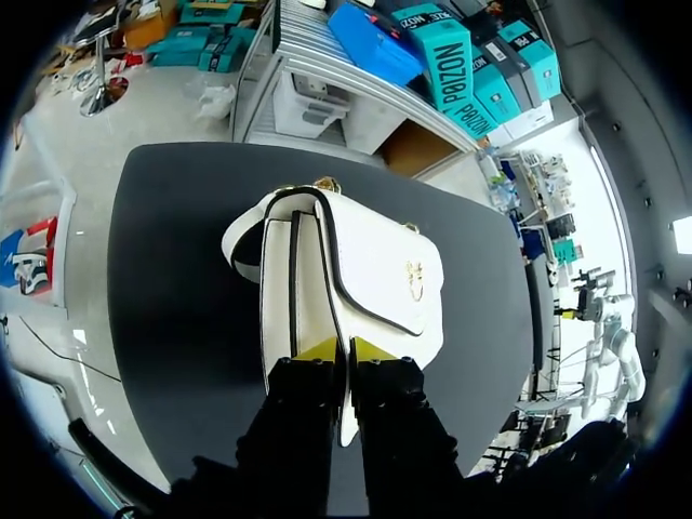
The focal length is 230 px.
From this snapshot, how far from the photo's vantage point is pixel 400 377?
78 millimetres

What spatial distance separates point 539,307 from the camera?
0.963 metres

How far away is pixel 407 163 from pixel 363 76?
0.879 metres

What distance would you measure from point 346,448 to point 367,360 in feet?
0.620

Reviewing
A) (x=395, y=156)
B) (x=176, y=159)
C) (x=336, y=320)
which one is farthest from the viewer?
(x=395, y=156)

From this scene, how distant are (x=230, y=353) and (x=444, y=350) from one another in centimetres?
30.2

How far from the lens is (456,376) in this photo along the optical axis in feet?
1.050

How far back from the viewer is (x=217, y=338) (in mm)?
156

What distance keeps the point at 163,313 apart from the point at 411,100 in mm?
765

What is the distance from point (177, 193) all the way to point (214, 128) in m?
1.092

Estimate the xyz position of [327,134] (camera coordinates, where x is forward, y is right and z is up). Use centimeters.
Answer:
(117.8, -10.6, 70.4)

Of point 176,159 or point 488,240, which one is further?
point 488,240

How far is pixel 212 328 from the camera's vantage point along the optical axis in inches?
6.15

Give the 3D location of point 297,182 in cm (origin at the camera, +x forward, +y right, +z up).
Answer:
(23.8, -5.2, 8.3)

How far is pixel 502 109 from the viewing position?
654 millimetres

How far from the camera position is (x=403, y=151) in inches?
49.39

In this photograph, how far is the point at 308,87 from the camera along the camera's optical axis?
0.794 meters

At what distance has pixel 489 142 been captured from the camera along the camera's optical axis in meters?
0.916

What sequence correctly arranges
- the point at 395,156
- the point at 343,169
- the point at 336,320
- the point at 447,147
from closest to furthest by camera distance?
the point at 336,320
the point at 343,169
the point at 447,147
the point at 395,156

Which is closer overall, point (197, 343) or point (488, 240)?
point (197, 343)

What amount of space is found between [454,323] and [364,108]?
1.106m

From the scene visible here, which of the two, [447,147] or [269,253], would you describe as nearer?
[269,253]

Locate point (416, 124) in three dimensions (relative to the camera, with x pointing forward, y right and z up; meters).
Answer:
(1.094, 0.402, 0.748)
